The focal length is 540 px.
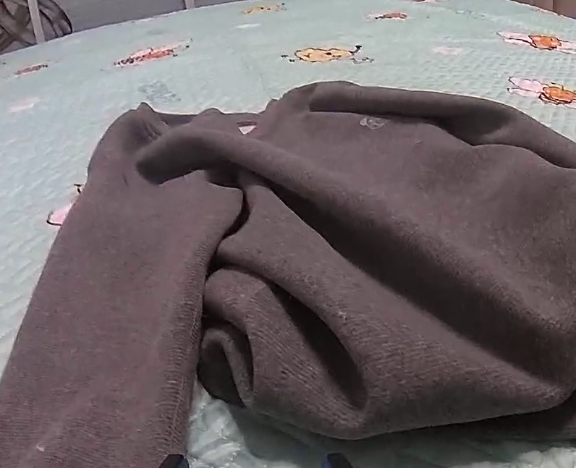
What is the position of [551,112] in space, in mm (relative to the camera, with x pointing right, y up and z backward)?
(303, 152, -566)

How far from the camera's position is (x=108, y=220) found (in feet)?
1.150

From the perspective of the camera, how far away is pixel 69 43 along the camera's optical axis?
4.106 feet

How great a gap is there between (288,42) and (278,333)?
31.15 inches

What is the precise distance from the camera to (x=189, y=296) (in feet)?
0.789

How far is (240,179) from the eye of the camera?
0.329m

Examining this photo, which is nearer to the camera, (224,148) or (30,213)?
(224,148)

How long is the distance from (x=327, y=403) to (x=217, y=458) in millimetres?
56

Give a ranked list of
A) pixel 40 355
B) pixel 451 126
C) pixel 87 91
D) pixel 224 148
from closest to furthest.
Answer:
pixel 40 355, pixel 224 148, pixel 451 126, pixel 87 91

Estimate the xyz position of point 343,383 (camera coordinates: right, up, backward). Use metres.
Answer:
(0.022, -0.057, -0.202)

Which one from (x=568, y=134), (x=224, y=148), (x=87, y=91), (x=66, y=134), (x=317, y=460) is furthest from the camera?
(x=87, y=91)

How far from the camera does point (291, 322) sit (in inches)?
8.82

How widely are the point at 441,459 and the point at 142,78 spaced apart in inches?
29.03

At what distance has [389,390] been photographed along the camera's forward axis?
0.189 m

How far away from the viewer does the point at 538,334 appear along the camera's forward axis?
194mm

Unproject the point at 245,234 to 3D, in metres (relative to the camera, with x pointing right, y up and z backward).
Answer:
(-0.021, 0.000, -0.276)

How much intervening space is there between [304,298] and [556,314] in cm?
10.6

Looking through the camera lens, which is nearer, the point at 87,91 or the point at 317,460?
the point at 317,460

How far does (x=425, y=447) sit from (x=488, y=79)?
600 millimetres

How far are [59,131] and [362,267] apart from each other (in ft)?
1.664

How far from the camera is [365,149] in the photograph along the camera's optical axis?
0.404 meters

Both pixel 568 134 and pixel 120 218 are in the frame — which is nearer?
pixel 120 218

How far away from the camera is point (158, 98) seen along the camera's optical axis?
679 mm
